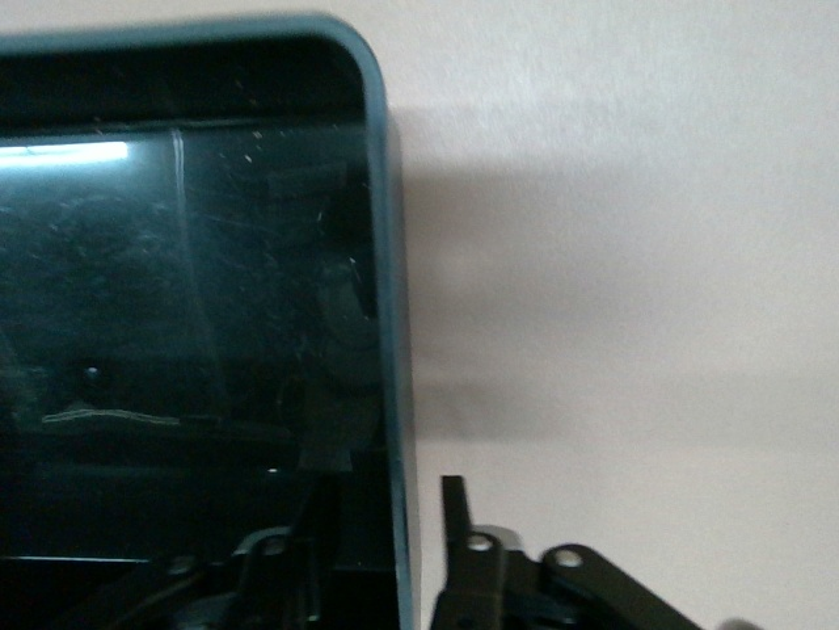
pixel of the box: (380,197)
